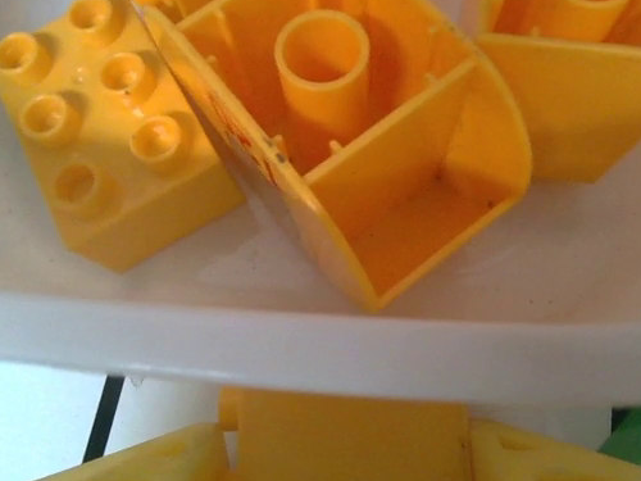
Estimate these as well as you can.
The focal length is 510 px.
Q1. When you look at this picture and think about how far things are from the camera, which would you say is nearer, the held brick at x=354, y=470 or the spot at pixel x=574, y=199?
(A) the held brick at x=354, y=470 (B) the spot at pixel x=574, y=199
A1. (A) the held brick at x=354, y=470

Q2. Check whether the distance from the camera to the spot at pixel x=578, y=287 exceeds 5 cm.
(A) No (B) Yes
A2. (B) Yes

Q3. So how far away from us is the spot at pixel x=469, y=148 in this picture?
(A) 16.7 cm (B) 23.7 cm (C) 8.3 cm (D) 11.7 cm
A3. (C) 8.3 cm

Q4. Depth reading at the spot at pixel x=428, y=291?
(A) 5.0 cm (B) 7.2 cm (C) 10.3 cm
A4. (C) 10.3 cm

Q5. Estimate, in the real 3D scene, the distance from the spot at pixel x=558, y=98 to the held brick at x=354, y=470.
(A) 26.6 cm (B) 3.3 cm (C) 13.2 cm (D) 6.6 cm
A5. (D) 6.6 cm

